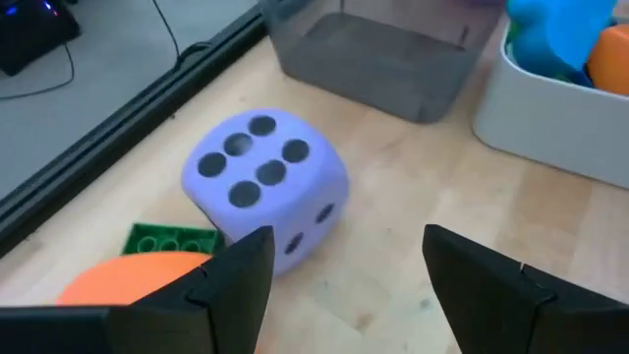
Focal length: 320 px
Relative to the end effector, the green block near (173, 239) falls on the left.
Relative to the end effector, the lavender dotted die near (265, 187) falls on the left.
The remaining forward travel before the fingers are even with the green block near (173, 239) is 8.9 cm.
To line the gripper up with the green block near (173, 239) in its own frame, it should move 10.6 cm to the left and 5.4 cm down.
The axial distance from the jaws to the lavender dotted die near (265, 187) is 6.7 cm.
